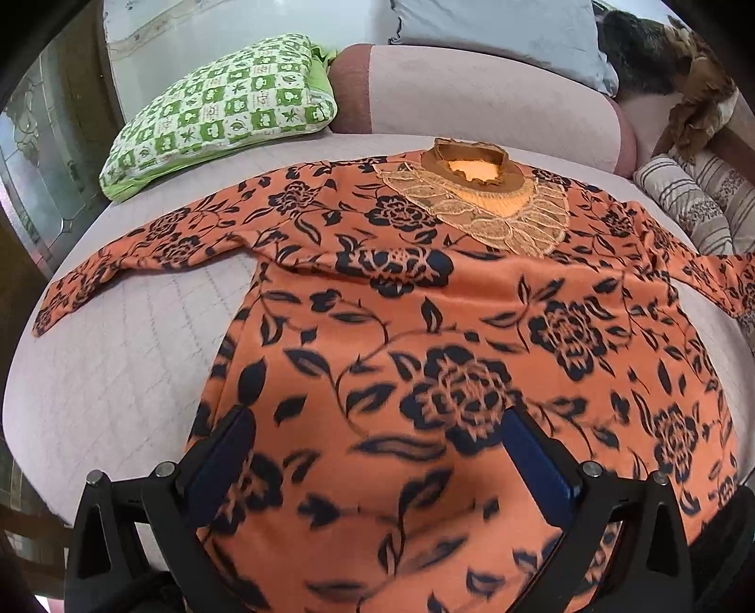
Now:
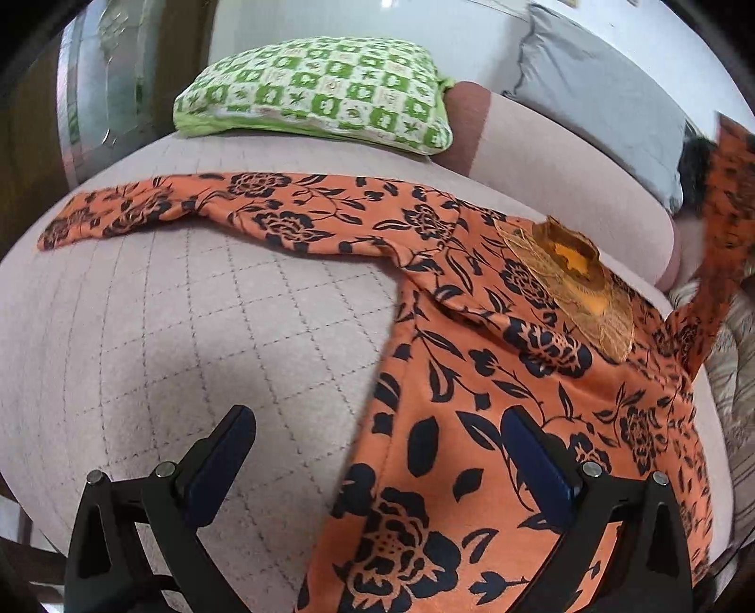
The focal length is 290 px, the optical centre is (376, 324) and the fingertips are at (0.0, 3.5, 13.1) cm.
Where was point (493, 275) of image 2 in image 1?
[357, 217]
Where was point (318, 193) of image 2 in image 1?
[208, 212]
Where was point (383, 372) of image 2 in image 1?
[226, 334]
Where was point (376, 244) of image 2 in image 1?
[229, 239]
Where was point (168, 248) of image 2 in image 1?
[112, 300]
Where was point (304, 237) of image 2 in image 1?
[188, 255]
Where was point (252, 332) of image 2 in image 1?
[157, 335]
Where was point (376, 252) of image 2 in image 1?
[234, 244]
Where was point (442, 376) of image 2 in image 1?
[273, 323]
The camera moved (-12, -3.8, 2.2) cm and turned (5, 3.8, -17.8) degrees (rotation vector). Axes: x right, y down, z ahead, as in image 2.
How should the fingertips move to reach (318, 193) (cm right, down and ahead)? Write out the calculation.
Same point in image 1: (208, 212)
Lens distortion: too large to triangulate
Depth ≈ 27.8 cm
Right of the camera ≈ -6.1 cm
Down from the camera ≈ -13.8 cm
Offset = (right, down, depth) − fingertips = (-6.1, -13.8, 27.8) − (0.0, 3.5, 13.1) = (-6.1, -17.3, 14.7) cm
Is that point where the fingertips would close? no
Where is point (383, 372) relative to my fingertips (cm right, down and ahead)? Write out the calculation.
Same point in image 1: (226, 334)
Lens distortion: too large to triangulate
Depth ≈ 15.6 cm
Right of the camera = (x − centre x) × depth / focal length = (383 − 376) × 15.6 / 290 = 0.4 cm
Down from the camera = (y − centre y) × depth / focal length = (372 − 324) × 15.6 / 290 = 2.6 cm
Offset = (right, down, depth) − fingertips = (0.4, 2.6, 15.6) − (0.0, 3.5, 13.1) = (0.4, -0.9, 2.5) cm
Is that point where the fingertips would close? no
